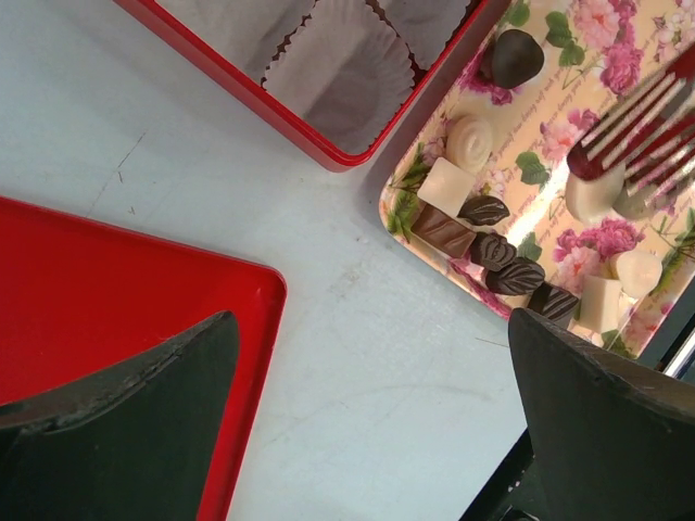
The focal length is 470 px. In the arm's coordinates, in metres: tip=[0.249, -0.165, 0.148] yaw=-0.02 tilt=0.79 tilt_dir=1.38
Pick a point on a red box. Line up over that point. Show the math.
Red box: at (305, 140)
Where the gripper would land: (333, 266)
Gap right in the image ≈ -0.017 m
Gap up in the image ≈ 0.071 m
Image right, in the arm's axes = (cos(yaw), sin(yaw)) = (cos(-0.02), sin(-0.02)) = (1.000, -0.020)
Image up, in the arm's axes = (-sin(yaw), cos(yaw)) = (0.020, 1.000)
Move = gap right × image right + gap up × image up = -0.017 × (1.000, -0.020) + 0.071 × (0.020, 1.000) = (-0.016, 0.071) m
Target = tip + move = (0.249, -0.165) + (-0.016, 0.071) = (0.233, -0.094) m
Distance to move = √((-0.016)² + 0.071²) = 0.073 m
Lined up before the move (within 0.02 m)? 0.073 ≥ 0.02, so no
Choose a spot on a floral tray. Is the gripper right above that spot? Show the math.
Floral tray: at (609, 38)
Where the gripper would land: (333, 266)
Gap right in the image ≈ 0.179 m
Gap up in the image ≈ 0.146 m
Image right, in the arm's axes = (cos(yaw), sin(yaw)) = (cos(-0.02), sin(-0.02)) = (1.000, -0.020)
Image up, in the arm's axes = (-sin(yaw), cos(yaw)) = (0.020, 1.000)
Move = gap right × image right + gap up × image up = 0.179 × (1.000, -0.020) + 0.146 × (0.020, 1.000) = (0.182, 0.142) m
Target = tip + move = (0.249, -0.165) + (0.182, 0.142) = (0.431, -0.023) m
Distance to move = √(0.182² + 0.142²) = 0.231 m
Lined up (within 0.02 m)? 0.231 ≥ 0.02, so no
